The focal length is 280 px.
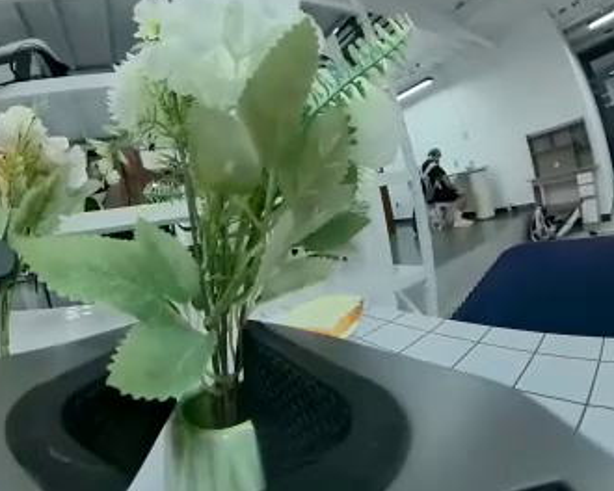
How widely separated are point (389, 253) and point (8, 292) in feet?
6.066

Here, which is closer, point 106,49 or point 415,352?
point 415,352

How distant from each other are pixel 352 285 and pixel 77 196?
1141mm

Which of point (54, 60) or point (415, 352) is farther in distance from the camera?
point (54, 60)

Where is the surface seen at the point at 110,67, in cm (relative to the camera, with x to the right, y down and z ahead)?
(-95.9, -90.8, 100.2)

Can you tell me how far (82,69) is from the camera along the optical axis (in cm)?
92.3

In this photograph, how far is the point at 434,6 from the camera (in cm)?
255.2

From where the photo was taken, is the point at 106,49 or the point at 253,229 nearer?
the point at 253,229

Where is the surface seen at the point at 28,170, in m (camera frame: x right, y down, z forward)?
(-0.210, -0.050, 0.140)

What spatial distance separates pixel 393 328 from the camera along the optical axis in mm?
429

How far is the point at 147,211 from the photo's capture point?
67.5 cm

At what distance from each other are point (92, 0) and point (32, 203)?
1.094 m

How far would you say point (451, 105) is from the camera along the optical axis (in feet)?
13.703

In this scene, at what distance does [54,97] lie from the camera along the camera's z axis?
52.4 cm

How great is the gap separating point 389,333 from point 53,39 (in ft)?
4.981

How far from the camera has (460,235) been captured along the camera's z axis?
391.7cm

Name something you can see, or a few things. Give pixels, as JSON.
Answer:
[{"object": "pale green tube", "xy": [209, 490]}]

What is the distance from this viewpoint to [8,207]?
0.405 ft
